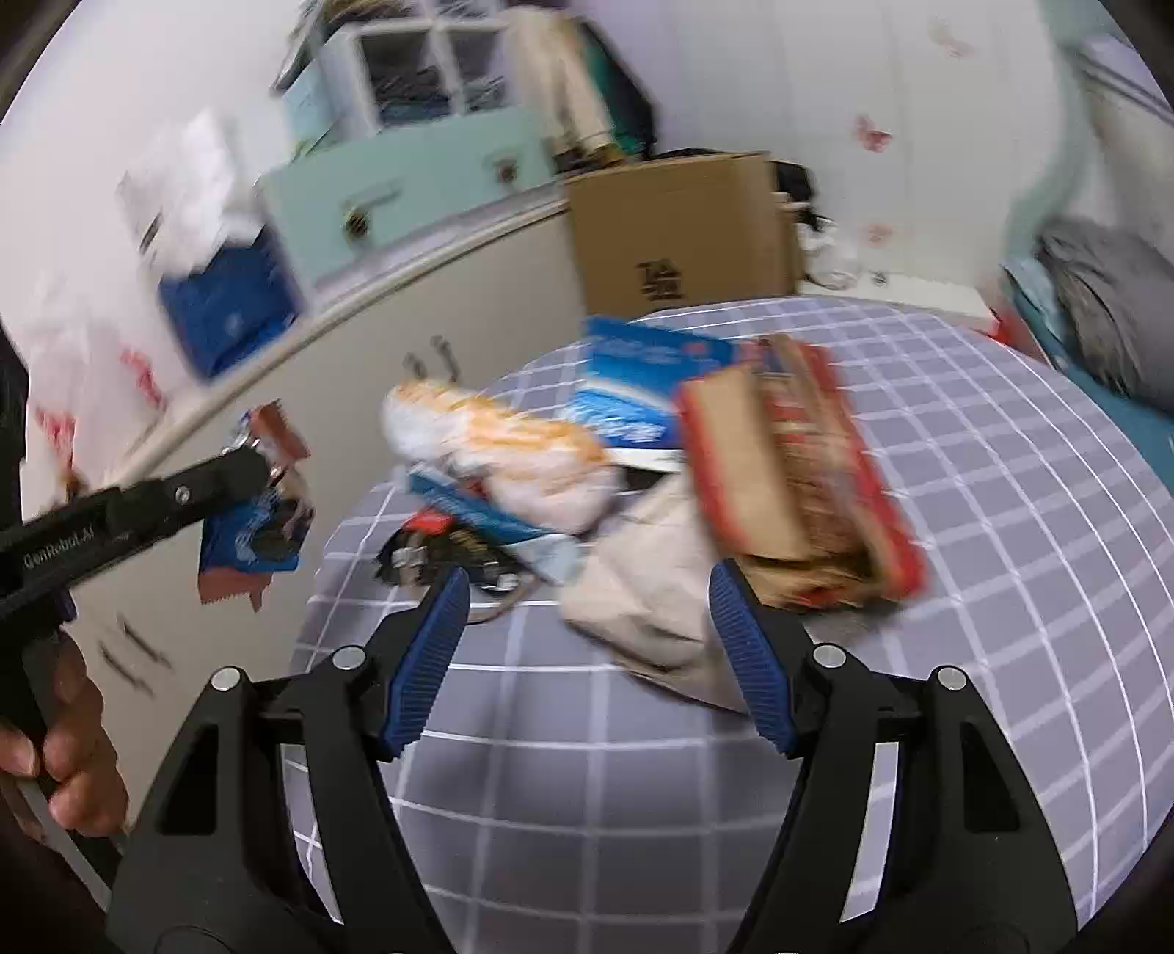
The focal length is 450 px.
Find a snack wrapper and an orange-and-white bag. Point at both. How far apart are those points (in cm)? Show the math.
Snack wrapper: at (254, 529), depth ≈ 13.6 cm
Orange-and-white bag: at (505, 456), depth ≈ 21.2 cm
Gap in the image plane ≈ 9.2 cm
Depth gap = 21.2 − 13.6 = 7.6 cm
Straight-line distance = √(gap in the image plane² + depth gap²) = √(9.2² + 7.6²) = 11.9 cm
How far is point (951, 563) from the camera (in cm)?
14.8
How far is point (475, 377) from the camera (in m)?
0.904
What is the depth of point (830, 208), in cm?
120.1
